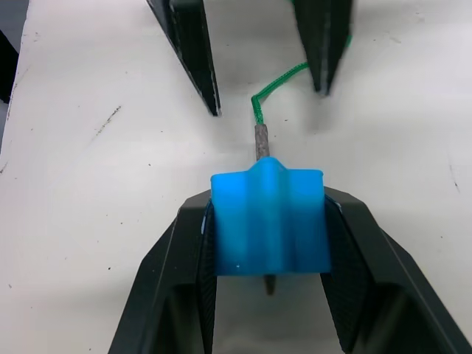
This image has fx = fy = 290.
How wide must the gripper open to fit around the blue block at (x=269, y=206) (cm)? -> roughly 3.0 cm
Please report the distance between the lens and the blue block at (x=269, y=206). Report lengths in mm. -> It's about 74 mm away.
